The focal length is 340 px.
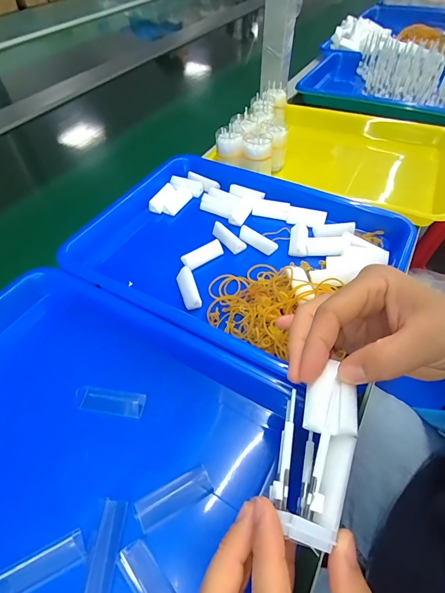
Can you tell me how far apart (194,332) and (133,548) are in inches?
6.12

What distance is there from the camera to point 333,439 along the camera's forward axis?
183 millimetres

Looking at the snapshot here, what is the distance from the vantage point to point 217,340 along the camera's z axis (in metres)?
0.286

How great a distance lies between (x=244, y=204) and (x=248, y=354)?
0.215 meters

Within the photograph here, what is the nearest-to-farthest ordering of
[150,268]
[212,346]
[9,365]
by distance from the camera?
[212,346], [9,365], [150,268]

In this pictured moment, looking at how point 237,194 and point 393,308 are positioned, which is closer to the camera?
point 393,308

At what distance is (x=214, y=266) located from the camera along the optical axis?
374 millimetres

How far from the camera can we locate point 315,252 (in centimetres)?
36.6

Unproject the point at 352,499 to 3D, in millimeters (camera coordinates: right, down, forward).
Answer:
(152, 236, 392)

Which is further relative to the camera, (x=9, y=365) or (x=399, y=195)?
(x=399, y=195)

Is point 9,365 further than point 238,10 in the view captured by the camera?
No

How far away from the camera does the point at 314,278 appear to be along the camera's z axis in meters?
0.339

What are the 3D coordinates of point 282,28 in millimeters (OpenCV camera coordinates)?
(98, -440, 551)

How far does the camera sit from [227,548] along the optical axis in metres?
0.159

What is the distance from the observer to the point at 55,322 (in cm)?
32.9

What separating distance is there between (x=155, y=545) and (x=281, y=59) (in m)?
0.686

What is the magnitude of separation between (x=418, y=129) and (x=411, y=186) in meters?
0.095

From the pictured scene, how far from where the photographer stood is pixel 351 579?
0.151m

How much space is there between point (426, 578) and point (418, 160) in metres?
0.552

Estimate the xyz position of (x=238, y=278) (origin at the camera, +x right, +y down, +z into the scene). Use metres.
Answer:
(0.017, -0.019, 0.356)

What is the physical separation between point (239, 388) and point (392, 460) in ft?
0.769

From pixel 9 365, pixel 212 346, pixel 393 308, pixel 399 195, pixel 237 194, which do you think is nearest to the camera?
pixel 393 308

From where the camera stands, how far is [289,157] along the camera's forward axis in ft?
2.103
